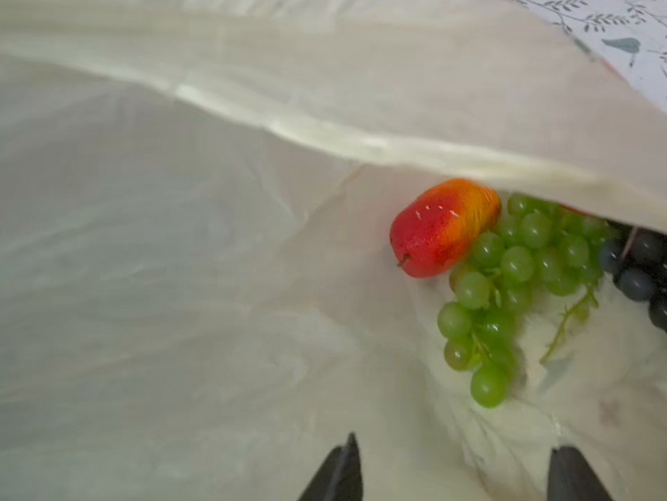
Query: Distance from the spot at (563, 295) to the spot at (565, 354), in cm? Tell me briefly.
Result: Estimated: 3.2 centimetres.
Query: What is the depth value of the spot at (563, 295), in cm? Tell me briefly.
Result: Maybe 25.4 centimetres.
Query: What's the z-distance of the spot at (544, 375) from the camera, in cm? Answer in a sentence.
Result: I'd say 24.2 centimetres.
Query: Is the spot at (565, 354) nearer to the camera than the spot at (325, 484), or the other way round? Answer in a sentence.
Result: The spot at (325, 484) is closer to the camera.
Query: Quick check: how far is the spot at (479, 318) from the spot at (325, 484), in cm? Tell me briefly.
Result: Looks like 17.6 centimetres.
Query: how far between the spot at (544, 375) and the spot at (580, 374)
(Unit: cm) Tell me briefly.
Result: roughly 1.9 centimetres
